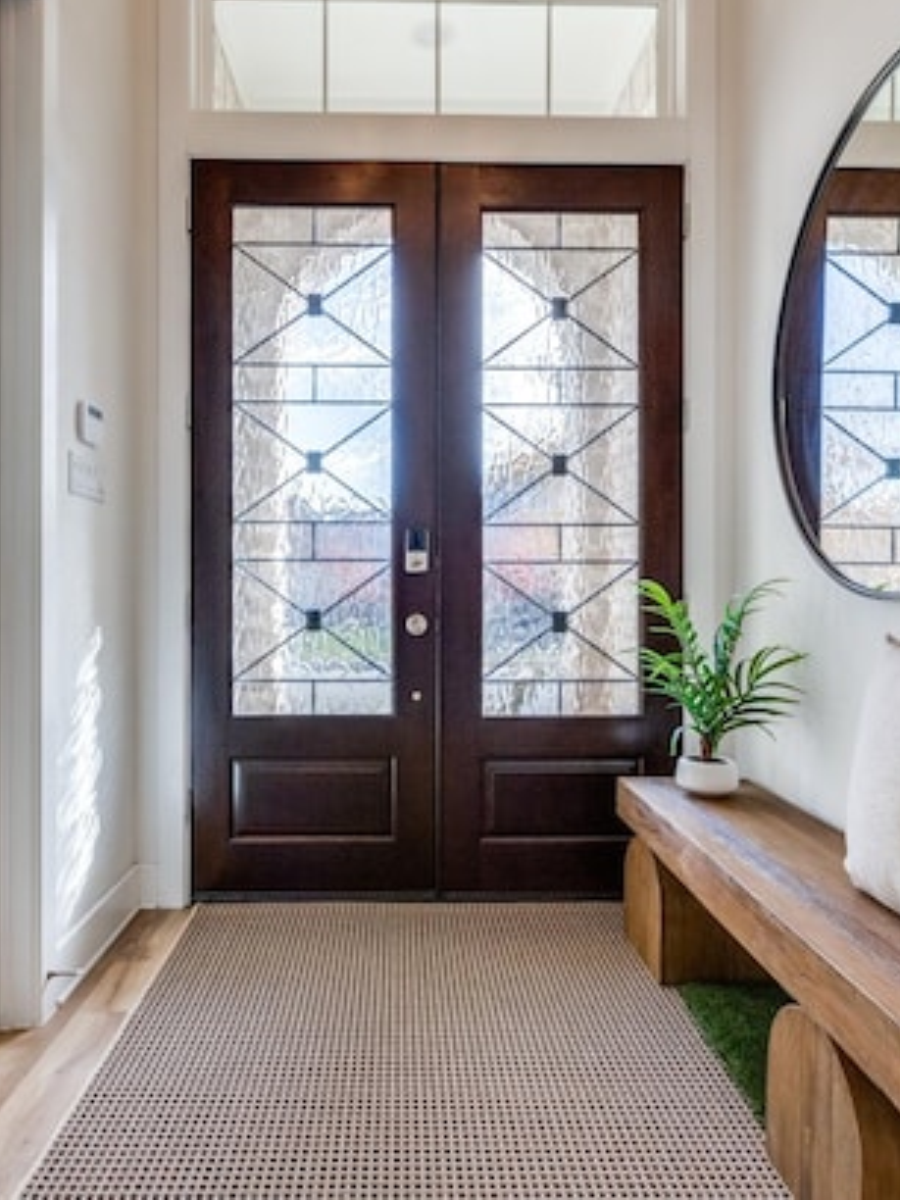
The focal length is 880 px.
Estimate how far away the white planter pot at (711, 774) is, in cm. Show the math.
Edges: (674, 774), (741, 781)
Actual size ≈ 17.4 cm
Size in pixels = √((741 - 674)² + (781 - 774)²) = 67 px
Distance = focal length · actual size / size in pixels = 880 · 17.4 / 67 = 228.5 cm
